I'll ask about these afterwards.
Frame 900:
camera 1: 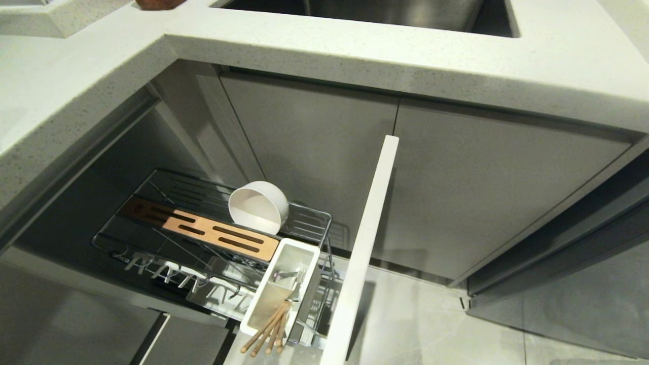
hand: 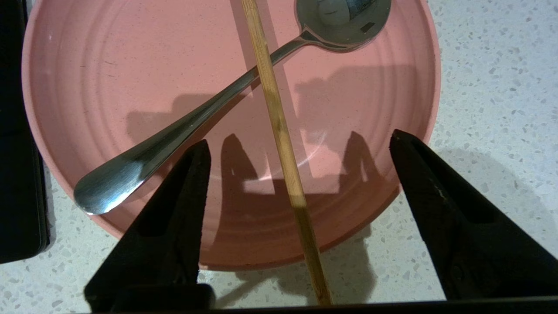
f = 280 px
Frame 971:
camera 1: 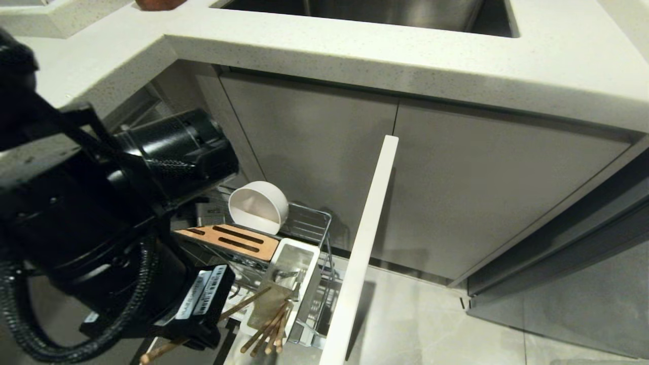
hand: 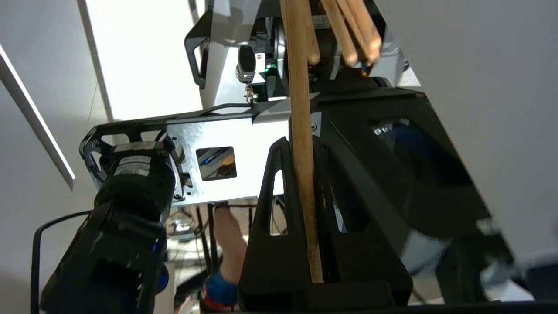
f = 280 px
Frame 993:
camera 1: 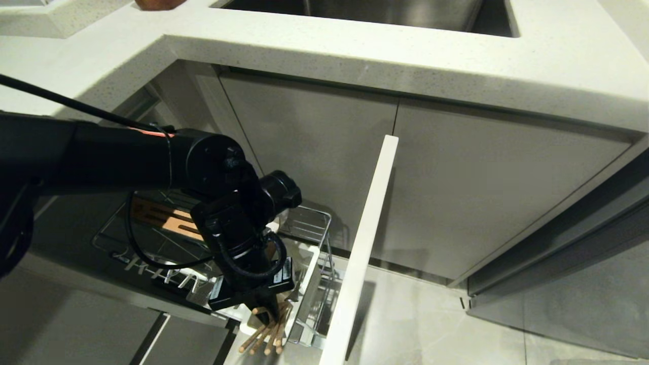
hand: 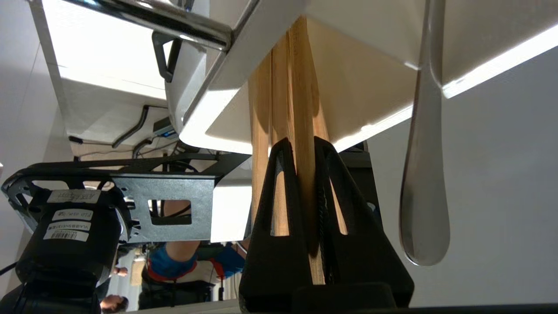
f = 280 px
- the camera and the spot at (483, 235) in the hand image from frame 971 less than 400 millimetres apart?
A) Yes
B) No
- A)
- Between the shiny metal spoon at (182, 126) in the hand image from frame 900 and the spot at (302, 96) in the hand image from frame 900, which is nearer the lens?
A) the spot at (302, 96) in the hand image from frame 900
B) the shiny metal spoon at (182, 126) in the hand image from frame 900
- B)
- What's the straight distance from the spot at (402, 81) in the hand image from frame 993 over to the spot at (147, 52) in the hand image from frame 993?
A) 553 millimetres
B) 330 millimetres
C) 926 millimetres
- C)
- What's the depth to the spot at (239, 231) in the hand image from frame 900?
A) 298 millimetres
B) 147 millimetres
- B)
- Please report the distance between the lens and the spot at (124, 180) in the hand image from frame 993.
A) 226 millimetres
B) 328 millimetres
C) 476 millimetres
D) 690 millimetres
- B)
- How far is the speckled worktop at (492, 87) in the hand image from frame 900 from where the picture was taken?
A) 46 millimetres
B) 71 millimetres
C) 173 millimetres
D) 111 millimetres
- C)
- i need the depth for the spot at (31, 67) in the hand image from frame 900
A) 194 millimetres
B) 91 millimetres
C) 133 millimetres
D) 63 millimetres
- C)
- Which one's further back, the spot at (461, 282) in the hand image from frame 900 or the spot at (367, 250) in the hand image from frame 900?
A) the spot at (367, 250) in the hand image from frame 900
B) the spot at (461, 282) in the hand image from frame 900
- A)
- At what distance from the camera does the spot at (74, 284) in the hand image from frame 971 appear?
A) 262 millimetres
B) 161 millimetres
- A)
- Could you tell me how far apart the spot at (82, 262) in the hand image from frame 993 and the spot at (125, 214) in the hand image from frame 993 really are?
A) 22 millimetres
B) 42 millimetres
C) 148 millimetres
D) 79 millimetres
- D)
